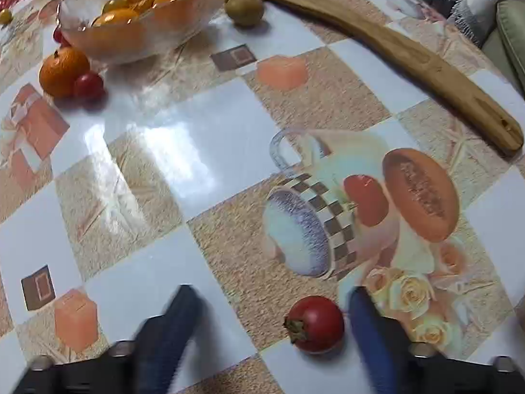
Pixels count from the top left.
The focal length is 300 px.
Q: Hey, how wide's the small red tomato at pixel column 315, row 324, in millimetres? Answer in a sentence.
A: The real width of the small red tomato at pixel column 315, row 324 is roughly 22 mm.
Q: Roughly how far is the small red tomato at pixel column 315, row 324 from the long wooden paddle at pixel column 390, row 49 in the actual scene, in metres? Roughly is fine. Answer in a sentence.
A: As the crow flies, the small red tomato at pixel column 315, row 324 to the long wooden paddle at pixel column 390, row 49 is 0.16 m.
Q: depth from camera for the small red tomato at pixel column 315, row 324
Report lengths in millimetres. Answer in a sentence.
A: In this image, the depth of the small red tomato at pixel column 315, row 324 is roughly 102 mm.
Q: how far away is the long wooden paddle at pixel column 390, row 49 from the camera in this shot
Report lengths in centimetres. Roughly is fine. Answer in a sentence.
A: From the viewpoint of this photo, the long wooden paddle at pixel column 390, row 49 is 15 cm away.
